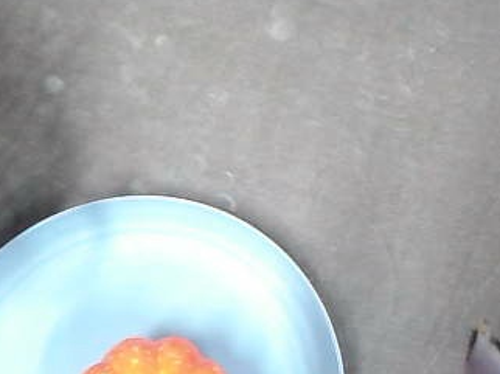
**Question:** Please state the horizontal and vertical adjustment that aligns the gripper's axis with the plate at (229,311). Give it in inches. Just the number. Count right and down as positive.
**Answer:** [0.1, 4.3]

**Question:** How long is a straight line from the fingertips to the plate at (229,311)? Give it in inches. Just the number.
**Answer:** 9.3

